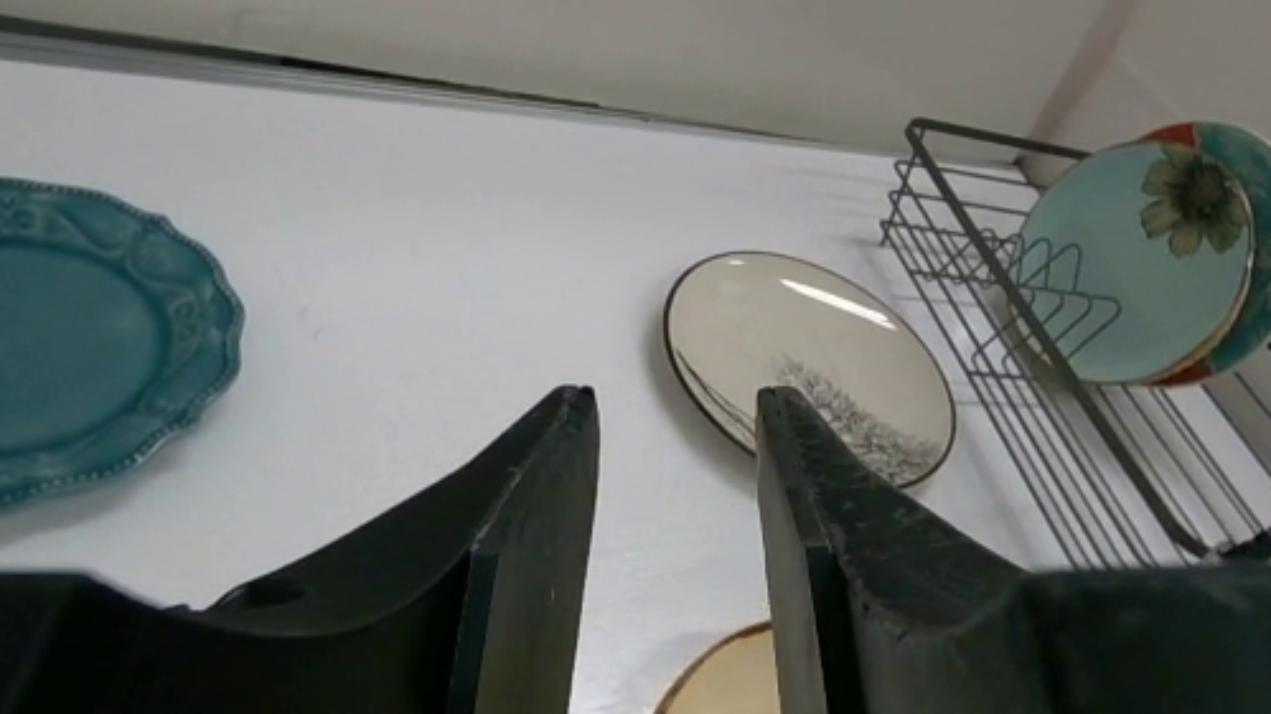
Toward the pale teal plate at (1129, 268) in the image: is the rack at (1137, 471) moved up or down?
Up.
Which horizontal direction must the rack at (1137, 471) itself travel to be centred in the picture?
Left.
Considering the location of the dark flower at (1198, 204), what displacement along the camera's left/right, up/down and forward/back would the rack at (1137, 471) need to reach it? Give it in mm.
107 mm to the right; 174 mm up; 142 mm forward.
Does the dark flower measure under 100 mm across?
Yes.
